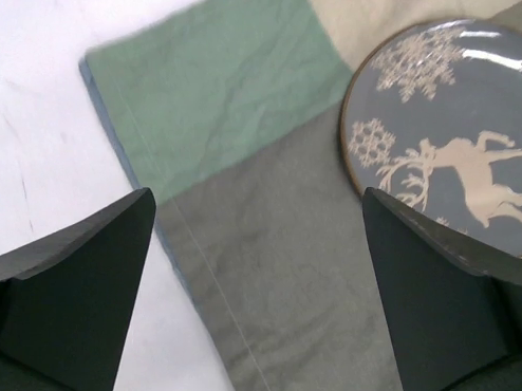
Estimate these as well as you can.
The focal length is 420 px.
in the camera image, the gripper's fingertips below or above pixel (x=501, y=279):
above
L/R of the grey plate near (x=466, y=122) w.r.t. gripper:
right
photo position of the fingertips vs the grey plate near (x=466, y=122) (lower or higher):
lower
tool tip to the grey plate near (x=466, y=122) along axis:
161 millimeters
